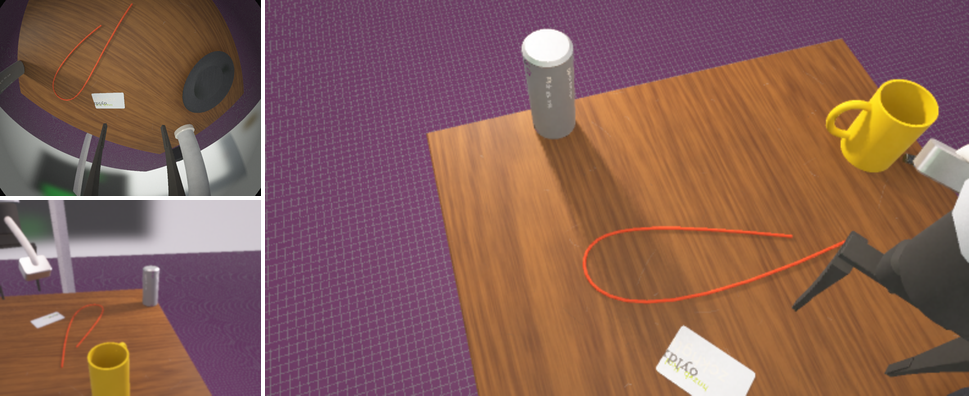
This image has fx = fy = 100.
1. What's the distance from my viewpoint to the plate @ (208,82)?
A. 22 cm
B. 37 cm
A.
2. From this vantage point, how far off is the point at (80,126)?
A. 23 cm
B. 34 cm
B.
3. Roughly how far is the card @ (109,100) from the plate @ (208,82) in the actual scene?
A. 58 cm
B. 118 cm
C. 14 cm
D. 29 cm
D.
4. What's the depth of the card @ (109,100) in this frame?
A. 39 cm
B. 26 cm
B.
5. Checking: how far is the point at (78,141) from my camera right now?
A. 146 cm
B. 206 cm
B.
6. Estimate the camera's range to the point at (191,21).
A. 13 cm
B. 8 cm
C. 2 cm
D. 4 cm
A.
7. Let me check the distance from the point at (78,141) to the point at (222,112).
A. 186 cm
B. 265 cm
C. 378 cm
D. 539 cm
B.
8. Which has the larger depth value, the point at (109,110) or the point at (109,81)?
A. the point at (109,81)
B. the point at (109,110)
B.
